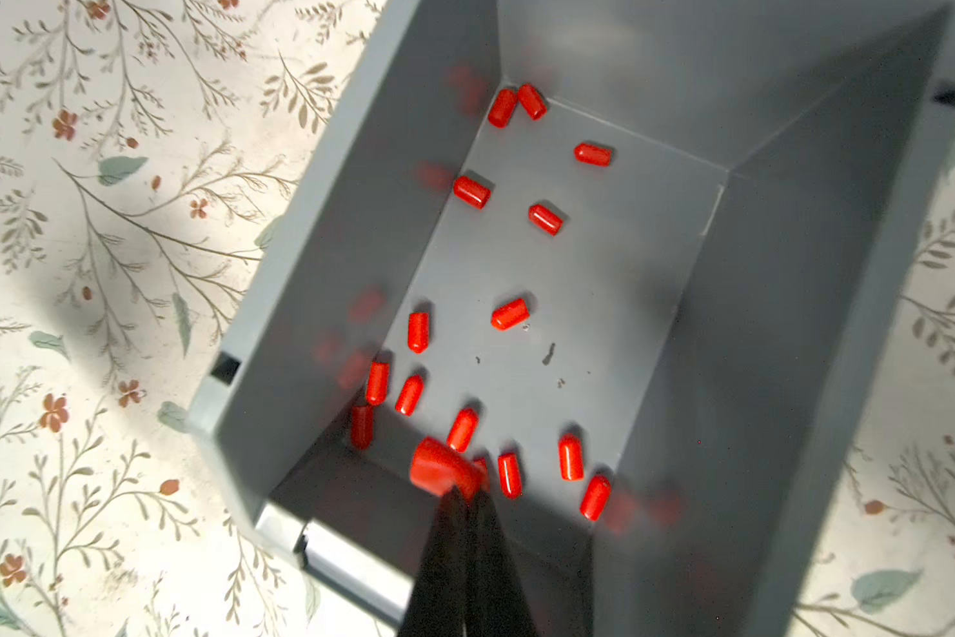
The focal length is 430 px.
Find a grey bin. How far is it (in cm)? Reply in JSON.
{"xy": [754, 48], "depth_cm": 15.3}
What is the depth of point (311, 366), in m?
0.157
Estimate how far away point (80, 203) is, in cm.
26.0
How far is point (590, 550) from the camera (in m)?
0.198
